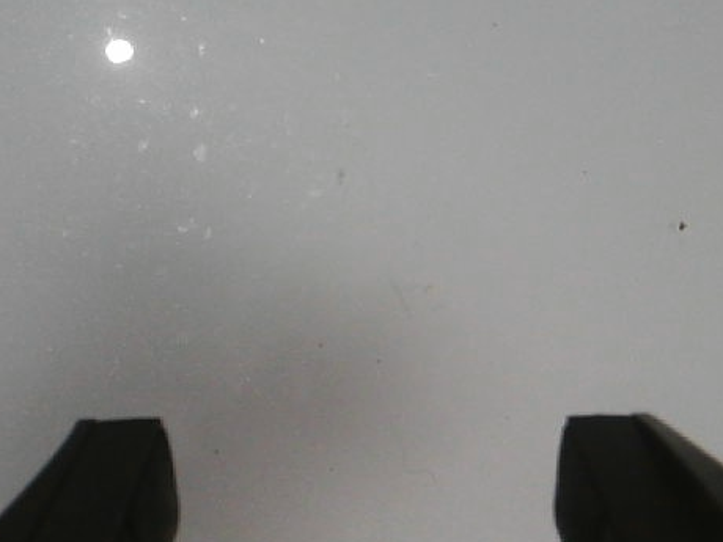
Could you work out the distance between point (340, 280) and point (524, 426) (m)?
Answer: Approx. 0.095 m
Tell me how far into the scene point (340, 280) sits, measured from the camera. (Unit: m)
Answer: Approx. 0.323 m
how far away is point (112, 168) from the camera in this shot
(Unit: m)
Answer: Approx. 0.328 m
How far does point (664, 43) sit from point (532, 450) (m)?
Answer: Approx. 0.201 m
Estimate the camera's range to point (524, 426). (Unit: m)
Answer: Approx. 0.313 m
How far is point (664, 43) from me, looking through this camera (m)?
Answer: Approx. 0.368 m
